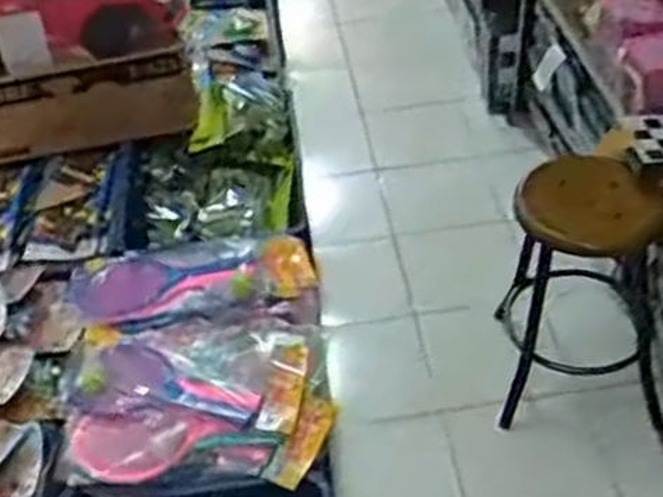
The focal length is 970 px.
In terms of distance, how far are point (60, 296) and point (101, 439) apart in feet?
1.337

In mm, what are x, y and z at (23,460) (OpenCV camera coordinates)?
(-511, 350, 1611)

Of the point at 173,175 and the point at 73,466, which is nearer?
the point at 73,466

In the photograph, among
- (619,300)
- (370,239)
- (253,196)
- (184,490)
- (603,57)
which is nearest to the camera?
(184,490)

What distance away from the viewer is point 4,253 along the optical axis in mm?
2076

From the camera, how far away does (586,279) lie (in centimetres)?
202.4

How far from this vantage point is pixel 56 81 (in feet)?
7.299

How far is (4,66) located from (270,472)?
3.798 ft

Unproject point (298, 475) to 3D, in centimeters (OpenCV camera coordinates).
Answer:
(-5.3, 36.1, 154.2)

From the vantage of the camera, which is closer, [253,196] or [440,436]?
[440,436]

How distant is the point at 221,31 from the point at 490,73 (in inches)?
29.95

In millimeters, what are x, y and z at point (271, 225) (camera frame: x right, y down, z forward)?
(-136, -52, 2202)

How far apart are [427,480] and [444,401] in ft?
0.612

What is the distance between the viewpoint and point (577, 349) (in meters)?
2.019

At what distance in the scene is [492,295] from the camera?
2272 millimetres

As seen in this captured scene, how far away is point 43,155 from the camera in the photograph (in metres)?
2.323

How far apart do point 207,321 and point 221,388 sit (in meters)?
0.210

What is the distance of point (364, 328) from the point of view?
83.80 inches

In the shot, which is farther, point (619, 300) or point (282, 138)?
point (282, 138)

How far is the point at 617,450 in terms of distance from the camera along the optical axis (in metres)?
1.853

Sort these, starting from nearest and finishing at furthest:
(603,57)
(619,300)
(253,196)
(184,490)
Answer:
(184,490), (603,57), (619,300), (253,196)

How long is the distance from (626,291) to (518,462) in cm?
44.2

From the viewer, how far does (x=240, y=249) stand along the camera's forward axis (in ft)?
6.385
